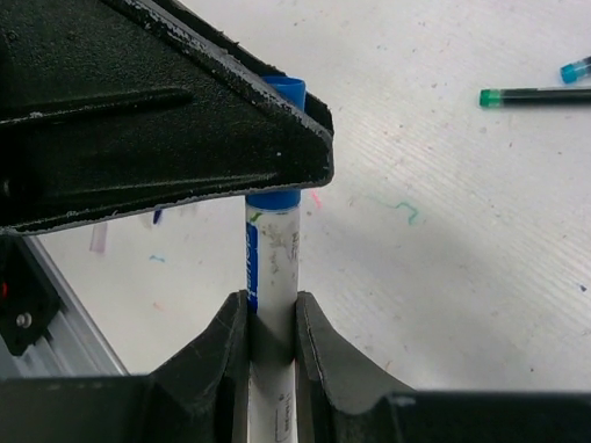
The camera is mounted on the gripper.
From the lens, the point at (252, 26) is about 36 cm away.
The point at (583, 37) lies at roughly 25 cm from the camera.
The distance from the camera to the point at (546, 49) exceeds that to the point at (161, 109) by 17 cm.
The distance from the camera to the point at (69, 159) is 10 cm.
